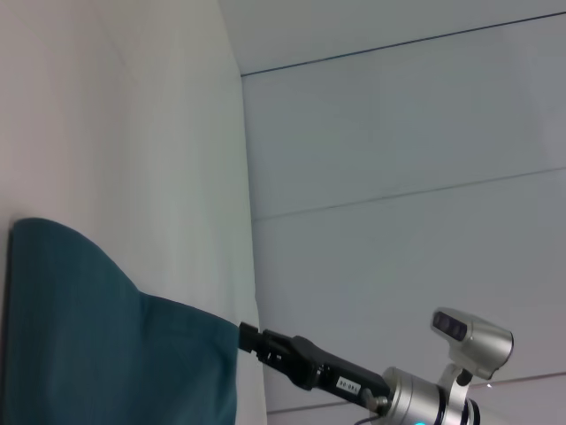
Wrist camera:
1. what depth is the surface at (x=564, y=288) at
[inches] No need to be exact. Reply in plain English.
The distance between the lens and the surface at (x=564, y=288) is 38 inches.
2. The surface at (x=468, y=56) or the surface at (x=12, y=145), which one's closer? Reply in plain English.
When the surface at (x=12, y=145) and the surface at (x=468, y=56) are compared by distance to the camera, the closer is the surface at (x=12, y=145).
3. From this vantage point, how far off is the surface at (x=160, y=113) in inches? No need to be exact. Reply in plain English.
The range from the camera to the surface at (x=160, y=113) is 23 inches.
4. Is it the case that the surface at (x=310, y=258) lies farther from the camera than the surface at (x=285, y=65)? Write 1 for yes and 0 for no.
0
